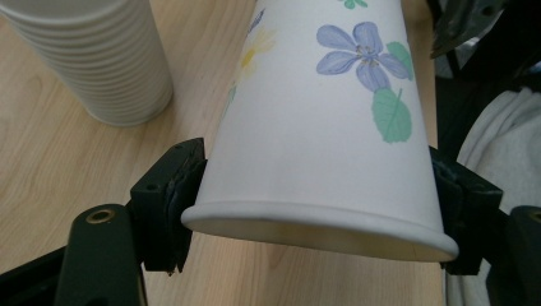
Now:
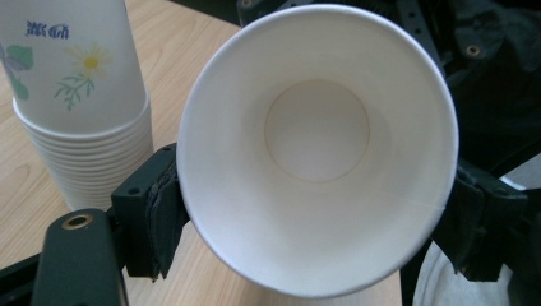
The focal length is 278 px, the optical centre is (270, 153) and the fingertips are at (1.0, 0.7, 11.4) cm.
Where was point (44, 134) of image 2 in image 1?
[27, 23]
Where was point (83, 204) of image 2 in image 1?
[102, 109]
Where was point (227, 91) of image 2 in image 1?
out of view
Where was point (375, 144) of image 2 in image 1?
out of view
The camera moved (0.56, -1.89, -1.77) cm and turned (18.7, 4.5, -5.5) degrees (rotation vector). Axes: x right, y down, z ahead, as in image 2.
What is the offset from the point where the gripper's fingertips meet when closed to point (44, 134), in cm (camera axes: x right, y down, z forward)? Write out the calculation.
In image 1: (27, 23)
Lens distortion: small
Corrected for the turn = (27, 23) rotated by (-18.7, -4.5, 5.5) degrees = (24, 95)
Disparity in y = 95 - 134 = -39 px
Pixels from centre = 95 - 153 = -58 px
Depth = (focal length * move down - pixels from centre * move ahead) / disparity = (278 * (-1.89) - (-58) * (-1.77)) / (-39) = (-525.42 - 102.66) / (-39) = -628.08 / (-39) = 16.1 cm
Right of the camera ~ -13.3 cm
Down from the camera ~ -1.1 cm
Offset = (right, down, depth) - fingertips = (-13.3, -1.1, 16.1) - (1.0, 0.7, 11.4) = (-14.3, -1.8, 4.7) cm
Is that point where the fingertips would close? no
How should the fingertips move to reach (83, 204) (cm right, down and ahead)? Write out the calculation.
In image 1: (102, 109)
Lens distortion: small, but the point shifts too little to triangulate reliably
Depth by eye ~ 20.6 cm
Right of the camera ~ -14.0 cm
Down from the camera ~ 3.9 cm
Offset = (right, down, depth) - fingertips = (-14.0, 3.9, 20.6) - (1.0, 0.7, 11.4) = (-15.0, 3.2, 9.2) cm
Is that point where the fingertips would close? no
